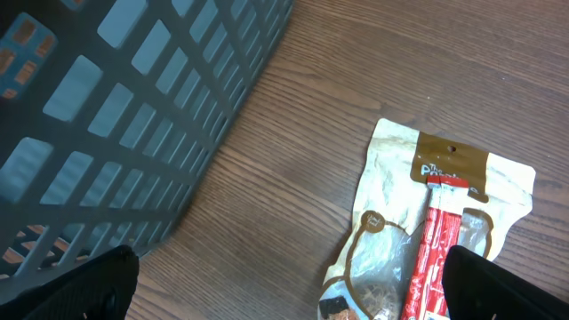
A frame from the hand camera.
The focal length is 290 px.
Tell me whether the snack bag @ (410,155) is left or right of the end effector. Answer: right
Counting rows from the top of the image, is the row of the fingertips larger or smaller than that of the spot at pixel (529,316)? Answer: smaller
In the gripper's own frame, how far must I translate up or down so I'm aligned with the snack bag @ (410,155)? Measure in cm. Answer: 5.1 centimeters down
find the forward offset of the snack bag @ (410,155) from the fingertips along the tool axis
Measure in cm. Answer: roughly 19.5 centimeters
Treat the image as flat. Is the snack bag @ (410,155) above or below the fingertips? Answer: above
